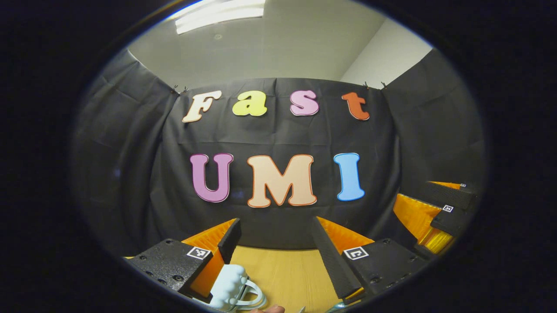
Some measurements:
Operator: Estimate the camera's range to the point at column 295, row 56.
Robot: 1829 millimetres
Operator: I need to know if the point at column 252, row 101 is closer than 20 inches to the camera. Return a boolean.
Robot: False
